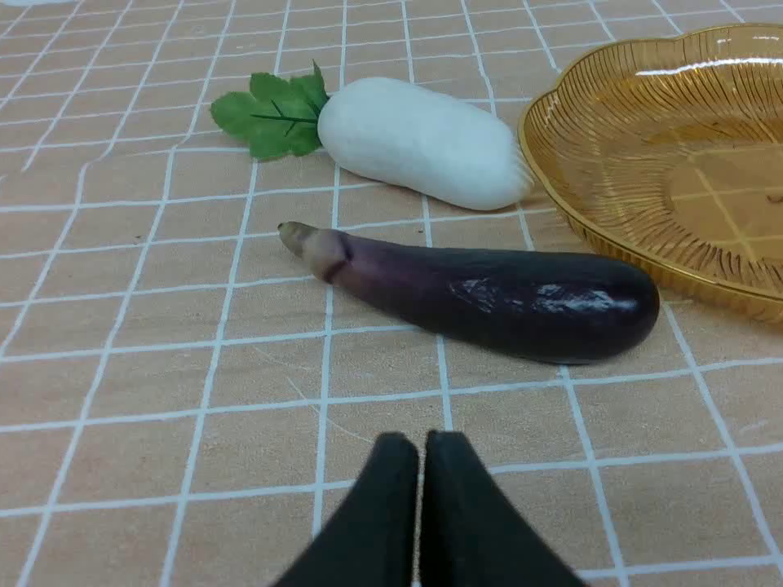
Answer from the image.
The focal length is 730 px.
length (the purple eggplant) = 14.5 centimeters
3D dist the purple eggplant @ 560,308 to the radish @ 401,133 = 14.7 centimeters
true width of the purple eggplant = 3.8 centimeters
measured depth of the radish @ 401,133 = 37.8 centimeters
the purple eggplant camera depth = 27.8 centimeters
